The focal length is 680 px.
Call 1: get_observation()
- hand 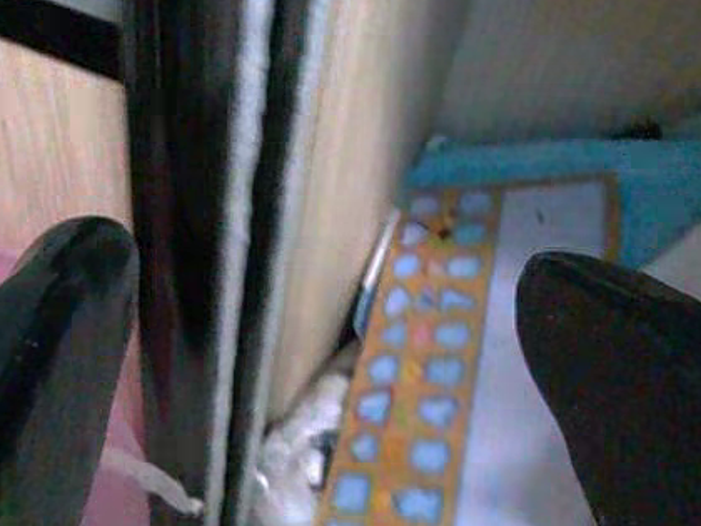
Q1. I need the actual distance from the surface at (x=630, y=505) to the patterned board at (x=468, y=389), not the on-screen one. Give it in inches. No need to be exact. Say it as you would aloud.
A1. twenty inches

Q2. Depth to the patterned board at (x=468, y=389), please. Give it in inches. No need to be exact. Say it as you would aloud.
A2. twenty-three inches

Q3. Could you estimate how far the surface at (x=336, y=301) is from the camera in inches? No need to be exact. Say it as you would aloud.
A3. twenty-four inches

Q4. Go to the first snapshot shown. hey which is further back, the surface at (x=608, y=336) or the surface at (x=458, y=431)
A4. the surface at (x=458, y=431)

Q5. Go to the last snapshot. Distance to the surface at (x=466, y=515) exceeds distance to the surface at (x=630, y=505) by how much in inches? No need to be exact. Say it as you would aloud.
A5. eighteen inches

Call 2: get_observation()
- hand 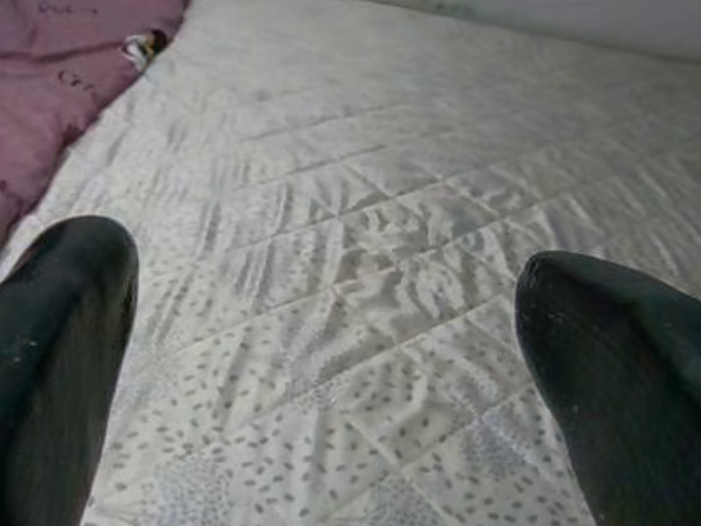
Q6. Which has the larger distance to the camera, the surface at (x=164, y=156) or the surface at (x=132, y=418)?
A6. the surface at (x=164, y=156)

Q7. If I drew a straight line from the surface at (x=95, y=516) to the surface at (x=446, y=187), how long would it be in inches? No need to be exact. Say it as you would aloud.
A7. twenty-three inches

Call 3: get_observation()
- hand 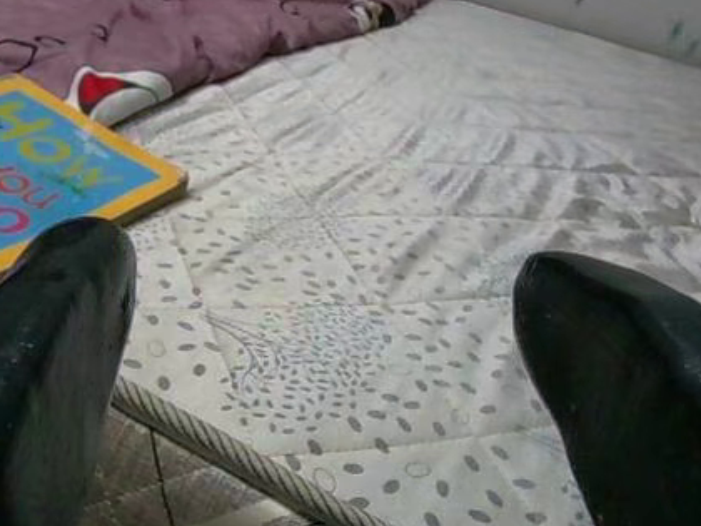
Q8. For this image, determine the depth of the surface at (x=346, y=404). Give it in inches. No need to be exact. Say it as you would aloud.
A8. twelve inches

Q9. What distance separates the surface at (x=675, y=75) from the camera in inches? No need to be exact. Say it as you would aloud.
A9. forty-seven inches

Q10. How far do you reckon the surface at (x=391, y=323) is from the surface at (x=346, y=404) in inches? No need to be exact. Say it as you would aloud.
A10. three inches

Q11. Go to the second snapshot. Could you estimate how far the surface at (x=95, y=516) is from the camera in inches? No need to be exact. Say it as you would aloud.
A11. eighteen inches

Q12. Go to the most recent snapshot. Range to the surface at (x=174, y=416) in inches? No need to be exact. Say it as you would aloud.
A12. eleven inches

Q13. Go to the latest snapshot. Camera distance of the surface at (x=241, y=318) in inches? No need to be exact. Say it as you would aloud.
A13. fourteen inches

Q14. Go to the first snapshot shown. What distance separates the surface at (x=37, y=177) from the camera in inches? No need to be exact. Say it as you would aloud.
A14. ten inches

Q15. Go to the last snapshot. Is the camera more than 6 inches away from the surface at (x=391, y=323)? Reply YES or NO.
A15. YES

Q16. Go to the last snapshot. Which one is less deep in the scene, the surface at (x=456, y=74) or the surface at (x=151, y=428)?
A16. the surface at (x=151, y=428)

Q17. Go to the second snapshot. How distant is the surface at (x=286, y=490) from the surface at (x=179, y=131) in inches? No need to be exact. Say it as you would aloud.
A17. twenty-one inches

